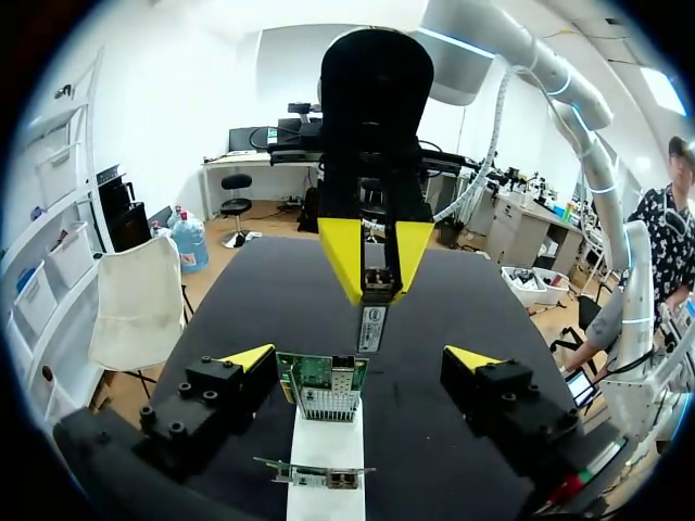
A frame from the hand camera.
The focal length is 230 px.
> Report the point-to-point distance between the white holder located at (325, 456) and the spot at pixel (191, 383).
204 millimeters
> From the camera's point of view, is the white holder located at (325, 456) more than 300 millimeters away?
no
> I want to know how far the green card located at (320, 370) is from the camera.
150 millimeters
> What distance separates the optical module located at (371, 317) from the green card located at (320, 370)?
68 millimeters
> From this vantage point, how far off is the spot at pixel (525, 212)?
1393 millimeters
> Please compare the optical module located at (371, 317) and the spot at pixel (172, 199) and say which is nearer to the camera.
the optical module located at (371, 317)
> Depth check: which is nearer the camera, the spot at pixel (232, 378) or the spot at pixel (506, 344)?
the spot at pixel (232, 378)
> Nearer to camera: the spot at pixel (191, 383), or the spot at pixel (364, 176)?
the spot at pixel (191, 383)
